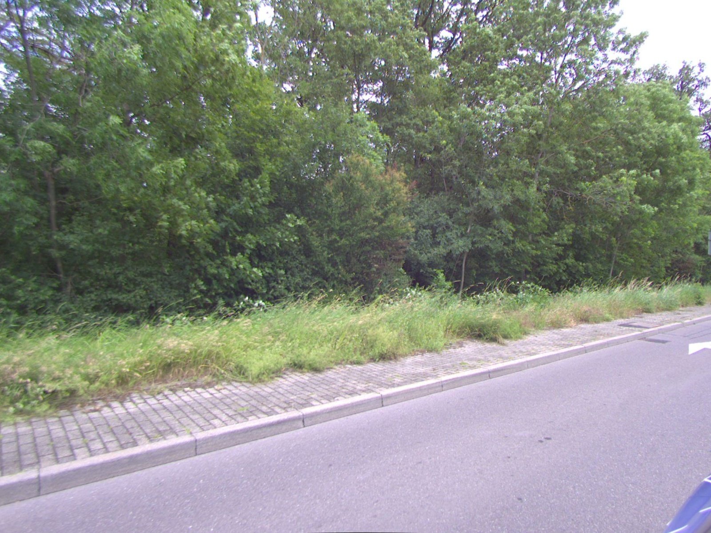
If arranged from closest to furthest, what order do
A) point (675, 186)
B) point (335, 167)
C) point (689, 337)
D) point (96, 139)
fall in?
point (96, 139) → point (689, 337) → point (335, 167) → point (675, 186)

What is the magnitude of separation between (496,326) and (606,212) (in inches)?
585

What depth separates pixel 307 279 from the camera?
1226 centimetres

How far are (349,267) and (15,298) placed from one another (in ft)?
24.4

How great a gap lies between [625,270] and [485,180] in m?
11.5

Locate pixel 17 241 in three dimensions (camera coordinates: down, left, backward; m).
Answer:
(-0.51, 7.06, -9.36)

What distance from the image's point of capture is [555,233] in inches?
756

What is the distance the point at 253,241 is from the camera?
1150 cm

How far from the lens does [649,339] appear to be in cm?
935

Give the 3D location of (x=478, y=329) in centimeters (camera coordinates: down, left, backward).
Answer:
(116, -235, -838)

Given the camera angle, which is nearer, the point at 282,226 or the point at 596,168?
the point at 282,226

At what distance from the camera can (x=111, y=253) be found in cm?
908

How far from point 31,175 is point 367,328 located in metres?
7.87

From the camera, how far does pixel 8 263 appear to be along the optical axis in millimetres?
10864

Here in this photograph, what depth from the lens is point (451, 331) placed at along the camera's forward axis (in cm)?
802

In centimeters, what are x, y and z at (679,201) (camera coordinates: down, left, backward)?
(-282, -1455, -1948)

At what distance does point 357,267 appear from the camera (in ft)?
39.9

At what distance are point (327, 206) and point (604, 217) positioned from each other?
14.5 metres

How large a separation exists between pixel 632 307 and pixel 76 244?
48.5 feet

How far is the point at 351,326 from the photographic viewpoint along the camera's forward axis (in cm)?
670

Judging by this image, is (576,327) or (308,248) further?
(308,248)

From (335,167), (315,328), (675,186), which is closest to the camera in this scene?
(315,328)

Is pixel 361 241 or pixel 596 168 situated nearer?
pixel 361 241
